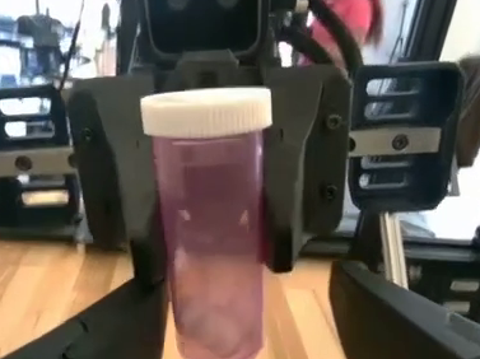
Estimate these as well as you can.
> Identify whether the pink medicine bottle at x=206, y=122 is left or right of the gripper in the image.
Left for the pink medicine bottle at x=206, y=122.
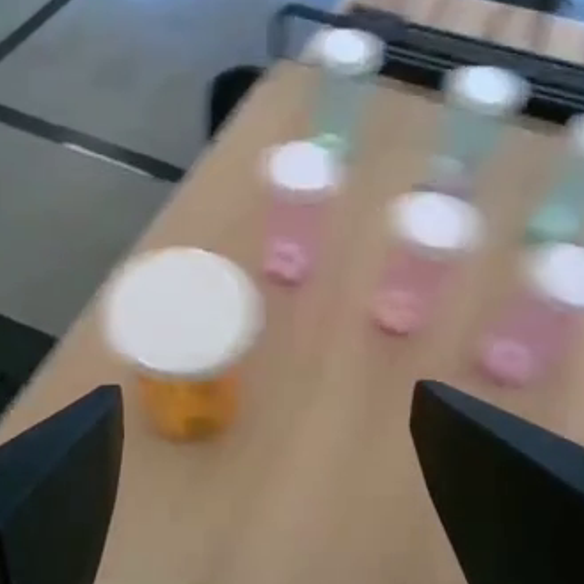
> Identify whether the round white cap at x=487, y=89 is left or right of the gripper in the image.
Right for the round white cap at x=487, y=89.
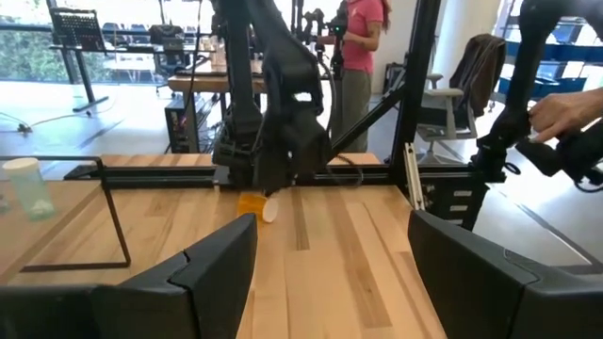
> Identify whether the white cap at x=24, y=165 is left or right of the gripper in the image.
Left for the white cap at x=24, y=165.
